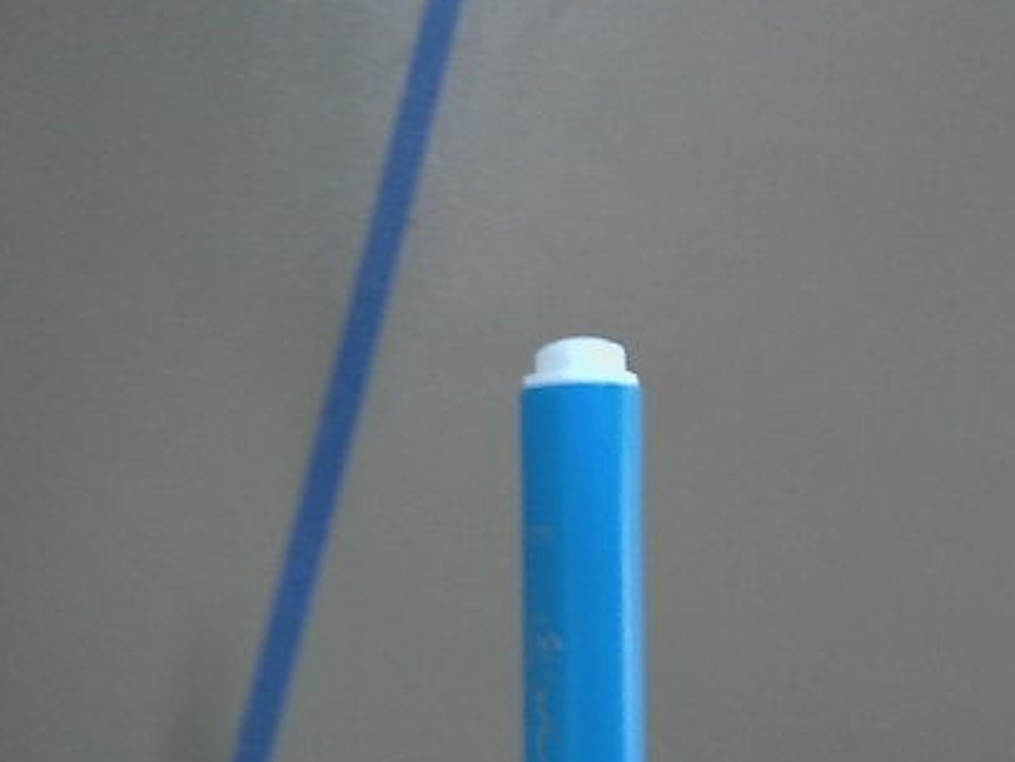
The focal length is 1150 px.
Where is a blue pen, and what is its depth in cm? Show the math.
Pixel: (578, 397)
Edges: (527, 685), (643, 684)
Span in pixels = sqrt((643 - 527)^2 + (685 - 684)^2) = 116 px
Actual span: about 1.3 cm
Distance from the camera = focal length * actual span / span in pixels = 1150 * 1.3 / 116 = 12.9 cm
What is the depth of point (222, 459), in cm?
30.7
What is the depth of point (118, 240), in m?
0.302
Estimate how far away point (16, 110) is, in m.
0.296
